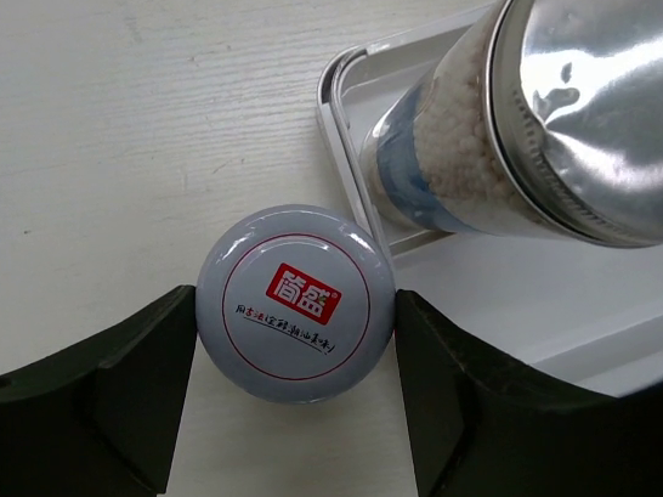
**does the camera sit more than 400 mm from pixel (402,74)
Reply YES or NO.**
NO.

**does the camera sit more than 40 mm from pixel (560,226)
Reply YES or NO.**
YES.

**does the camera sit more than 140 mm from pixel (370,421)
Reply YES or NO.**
YES.

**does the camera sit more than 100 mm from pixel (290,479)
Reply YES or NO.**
YES.

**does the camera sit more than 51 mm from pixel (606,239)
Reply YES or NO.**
YES.

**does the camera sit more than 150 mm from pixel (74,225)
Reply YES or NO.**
YES.

